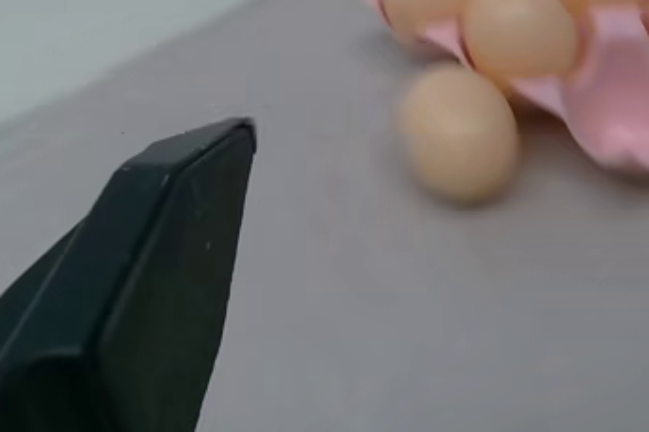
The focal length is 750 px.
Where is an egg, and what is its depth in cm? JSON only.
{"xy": [457, 127], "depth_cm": 22.8}
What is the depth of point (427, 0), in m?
0.26
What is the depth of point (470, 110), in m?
0.23
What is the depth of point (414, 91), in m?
0.24
